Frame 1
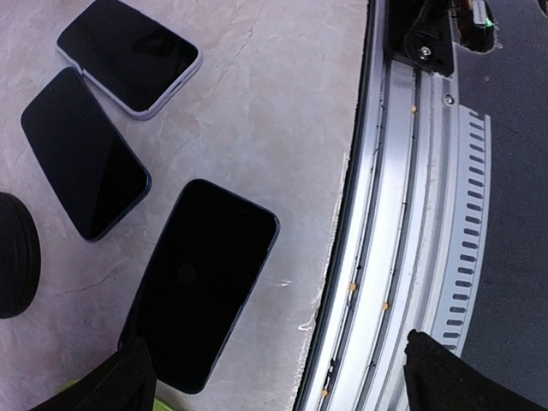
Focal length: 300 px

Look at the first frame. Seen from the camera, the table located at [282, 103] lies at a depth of 0.220 m.
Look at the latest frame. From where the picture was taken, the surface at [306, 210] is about 0.212 m away.
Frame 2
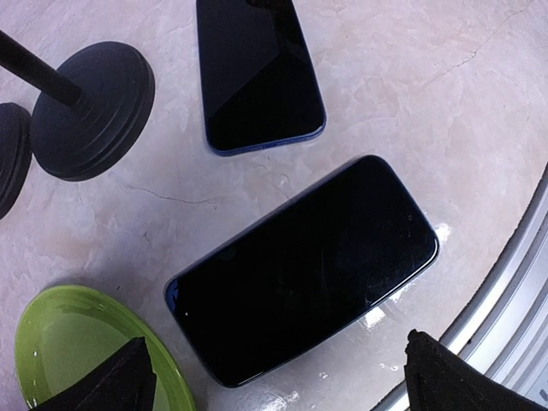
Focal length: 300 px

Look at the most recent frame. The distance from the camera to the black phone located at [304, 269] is 0.155 m.
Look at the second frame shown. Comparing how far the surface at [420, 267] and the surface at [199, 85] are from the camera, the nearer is the surface at [420, 267].
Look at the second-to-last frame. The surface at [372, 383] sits 0.198 m from the camera.
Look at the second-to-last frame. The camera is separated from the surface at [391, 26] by 0.226 m.
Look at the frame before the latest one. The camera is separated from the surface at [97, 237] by 0.194 m.
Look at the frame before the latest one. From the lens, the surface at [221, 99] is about 0.218 m away.
